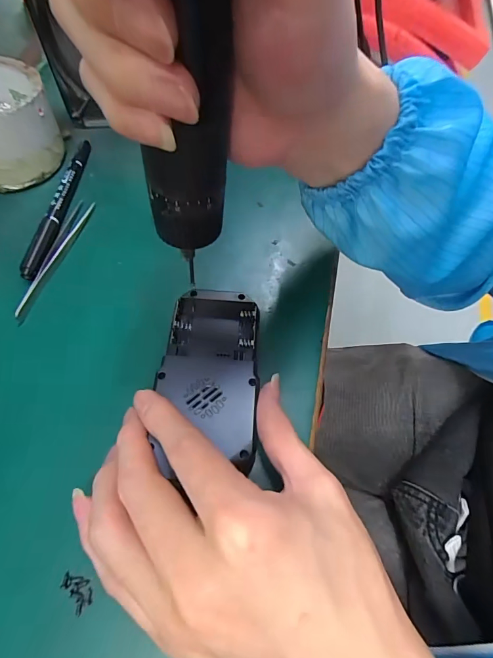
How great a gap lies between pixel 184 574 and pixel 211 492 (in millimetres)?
28

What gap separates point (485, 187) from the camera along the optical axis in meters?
0.219

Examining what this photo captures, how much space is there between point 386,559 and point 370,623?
0.731 feet

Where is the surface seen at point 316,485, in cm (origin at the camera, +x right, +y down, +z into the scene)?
(3.2, 7.1, 17.0)

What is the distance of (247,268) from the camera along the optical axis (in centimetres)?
27.2

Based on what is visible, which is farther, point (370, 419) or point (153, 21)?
point (370, 419)

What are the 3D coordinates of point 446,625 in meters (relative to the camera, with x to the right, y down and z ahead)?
(0.141, 0.209, 0.262)

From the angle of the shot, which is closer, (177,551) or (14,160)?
(177,551)

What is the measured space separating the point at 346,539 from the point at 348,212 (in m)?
0.153

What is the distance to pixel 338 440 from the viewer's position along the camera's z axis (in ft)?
1.180

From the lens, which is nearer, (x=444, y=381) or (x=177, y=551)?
(x=177, y=551)

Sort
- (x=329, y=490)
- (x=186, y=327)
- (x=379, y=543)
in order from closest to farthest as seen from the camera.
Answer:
1. (x=329, y=490)
2. (x=186, y=327)
3. (x=379, y=543)

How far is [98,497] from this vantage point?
0.164 m

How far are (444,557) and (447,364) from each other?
0.584 feet

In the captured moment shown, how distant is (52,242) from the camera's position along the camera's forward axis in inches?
10.44

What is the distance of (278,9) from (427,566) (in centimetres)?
35.2

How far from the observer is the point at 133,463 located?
0.163m

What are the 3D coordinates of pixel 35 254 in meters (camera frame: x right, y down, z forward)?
(-0.145, -0.051, 0.259)

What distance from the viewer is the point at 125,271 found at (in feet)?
0.889

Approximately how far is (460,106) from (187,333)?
0.585 feet

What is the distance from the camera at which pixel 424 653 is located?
14.2 cm

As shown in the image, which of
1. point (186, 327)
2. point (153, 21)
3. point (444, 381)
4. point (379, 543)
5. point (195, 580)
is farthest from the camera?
point (444, 381)

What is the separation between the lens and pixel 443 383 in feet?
1.239
